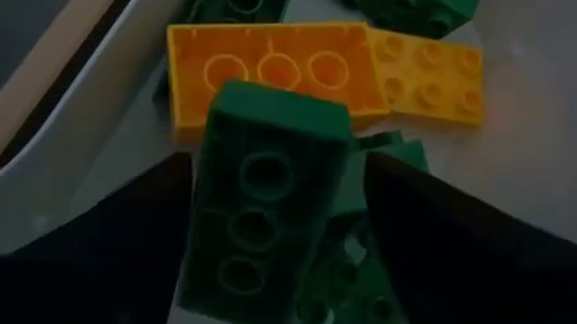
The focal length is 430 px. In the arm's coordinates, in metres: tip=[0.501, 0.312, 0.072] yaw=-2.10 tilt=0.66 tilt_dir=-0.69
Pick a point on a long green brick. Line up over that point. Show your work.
Long green brick: pixel (262, 205)
Where the gripper would land: (284, 174)
Error right in the picture ≈ -0.008 m
Error up in the picture ≈ -0.008 m
Picture right, in the arm's axes = (cos(yaw), sin(yaw)) = (cos(-2.10), sin(-2.10)) = (-0.505, -0.863)
Picture up, in the arm's axes = (-sin(yaw), cos(yaw)) = (0.863, -0.505)
Move = error right · picture right + error up · picture up = -0.008 · (-0.505, -0.863) + (-0.008) · (0.863, -0.505) = (-0.003, 0.011) m
Goal = tip + move = (0.501, 0.312) + (-0.003, 0.011) = (0.498, 0.323) m
Length of the move = √((-0.003)² + 0.011²) = 0.011 m
Already lined up (within 0.02 m)? 0.011 < 0.02, so yes
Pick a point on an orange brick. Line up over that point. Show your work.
Orange brick: pixel (268, 72)
Where the gripper would land: (284, 174)
Error right in the picture ≈ -0.002 m
Error up in the picture ≈ 0.031 m
Picture right, in the arm's axes = (cos(yaw), sin(yaw)) = (cos(-2.10), sin(-2.10)) = (-0.505, -0.863)
Picture up, in the arm's axes = (-sin(yaw), cos(yaw)) = (0.863, -0.505)
Move = error right · picture right + error up · picture up = -0.002 · (-0.505, -0.863) + 0.031 · (0.863, -0.505) = (0.028, -0.014) m
Goal = tip + move = (0.501, 0.312) + (0.028, -0.014) = (0.529, 0.298) m
Length of the move = √(0.028² + (-0.014)²) = 0.031 m
Already lined up (within 0.02 m)? 0.031 ≥ 0.02, so no
